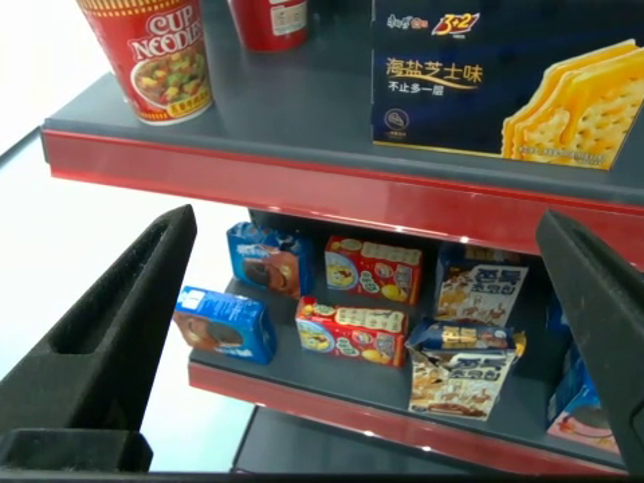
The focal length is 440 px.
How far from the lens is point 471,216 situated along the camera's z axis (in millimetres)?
296

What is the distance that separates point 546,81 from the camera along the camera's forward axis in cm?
25.9

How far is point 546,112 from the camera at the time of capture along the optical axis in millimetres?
271

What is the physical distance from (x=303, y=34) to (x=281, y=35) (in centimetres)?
2.5

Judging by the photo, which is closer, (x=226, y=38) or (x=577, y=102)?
(x=577, y=102)

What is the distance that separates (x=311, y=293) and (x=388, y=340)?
181 mm

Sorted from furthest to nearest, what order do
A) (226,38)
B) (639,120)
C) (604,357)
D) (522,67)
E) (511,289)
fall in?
(511,289) > (226,38) > (639,120) > (522,67) > (604,357)

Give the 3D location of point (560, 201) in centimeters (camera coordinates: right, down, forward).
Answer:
(15.0, -2.5, 27.4)

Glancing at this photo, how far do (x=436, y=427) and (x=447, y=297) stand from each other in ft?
0.572

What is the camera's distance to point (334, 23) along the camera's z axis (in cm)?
47.2

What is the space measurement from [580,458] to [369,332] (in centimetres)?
30.2

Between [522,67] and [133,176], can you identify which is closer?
[522,67]

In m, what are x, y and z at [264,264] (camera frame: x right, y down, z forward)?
(-0.089, 0.038, 0.699)

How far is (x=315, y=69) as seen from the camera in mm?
408

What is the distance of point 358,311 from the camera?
0.599 meters

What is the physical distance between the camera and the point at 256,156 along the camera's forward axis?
0.335 meters

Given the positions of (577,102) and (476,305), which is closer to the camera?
(577,102)

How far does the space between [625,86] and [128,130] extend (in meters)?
0.353

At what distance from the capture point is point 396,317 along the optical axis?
0.587 m

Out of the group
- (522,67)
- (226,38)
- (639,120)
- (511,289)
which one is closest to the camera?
(522,67)

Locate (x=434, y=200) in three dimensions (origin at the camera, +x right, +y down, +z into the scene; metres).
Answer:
(0.077, -0.028, 0.301)

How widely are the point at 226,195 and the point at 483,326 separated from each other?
332mm

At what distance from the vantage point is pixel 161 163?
0.366 m
